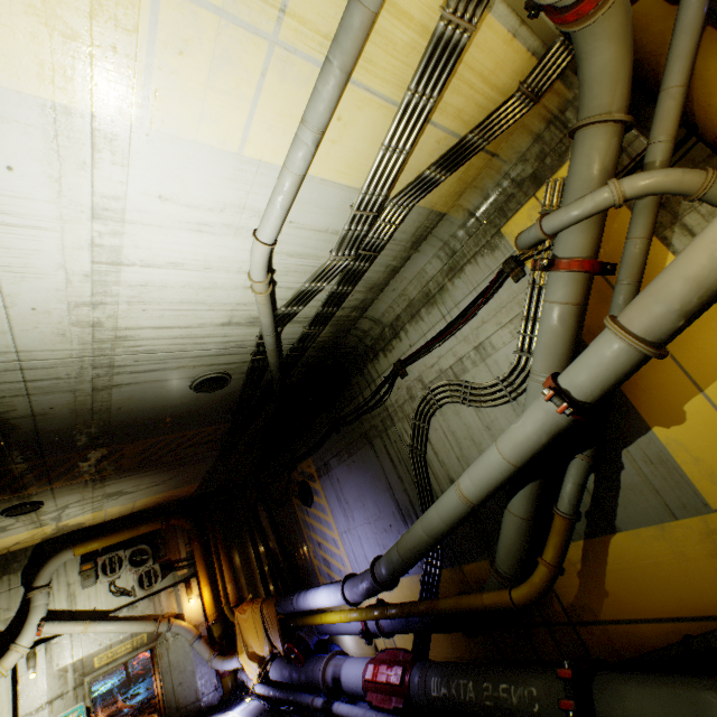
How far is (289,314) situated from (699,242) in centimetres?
533

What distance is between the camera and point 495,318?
5.89m

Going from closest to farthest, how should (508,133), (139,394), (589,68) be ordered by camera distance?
(589,68) → (508,133) → (139,394)

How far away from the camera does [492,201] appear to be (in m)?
5.73

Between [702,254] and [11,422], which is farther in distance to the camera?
[11,422]

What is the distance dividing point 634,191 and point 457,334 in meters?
3.23

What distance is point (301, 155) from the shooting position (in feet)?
12.3

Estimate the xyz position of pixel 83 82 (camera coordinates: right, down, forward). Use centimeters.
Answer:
(-213, -214, 278)

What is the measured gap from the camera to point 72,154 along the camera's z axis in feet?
10.3

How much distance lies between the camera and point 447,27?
11.1 feet

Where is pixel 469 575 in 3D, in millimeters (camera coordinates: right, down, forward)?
(2079, 4044, 6688)

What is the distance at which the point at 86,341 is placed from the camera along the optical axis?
17.0 feet

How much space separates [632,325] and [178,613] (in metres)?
16.7

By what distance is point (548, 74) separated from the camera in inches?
169

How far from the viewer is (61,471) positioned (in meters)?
8.45

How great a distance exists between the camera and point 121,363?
5.92 metres

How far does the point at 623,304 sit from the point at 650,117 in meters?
2.51

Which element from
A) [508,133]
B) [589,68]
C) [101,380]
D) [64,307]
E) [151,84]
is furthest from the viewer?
[101,380]

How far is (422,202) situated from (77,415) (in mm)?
7235

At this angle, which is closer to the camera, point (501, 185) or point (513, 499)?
point (513, 499)

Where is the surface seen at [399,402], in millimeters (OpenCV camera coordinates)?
(885, 958, 7758)

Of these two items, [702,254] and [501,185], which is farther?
[501,185]

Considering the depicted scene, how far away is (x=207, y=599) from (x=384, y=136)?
1636 cm
